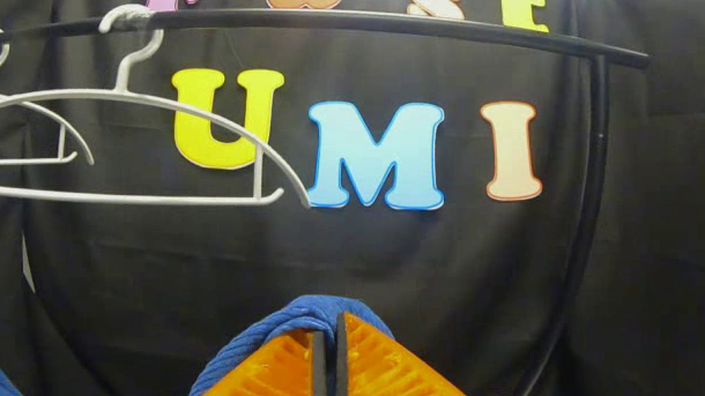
The spot at pixel 253,75 is how far from the spot at pixel 281,112 in centimeters? No need to be exact. Answer in JSON.
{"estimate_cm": 15}

How much distance separates the camera from the spot at pixel 13,119 in centimeters? No need to be exact. Answer in JSON.
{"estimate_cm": 78}

Is distance camera to the spot at pixel 124,249 smaller than 50 cm? Answer in JSON.
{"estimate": false}

Is the spot at pixel 327,20 nearer than 60 cm to the camera or not? Answer in JSON.
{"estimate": true}

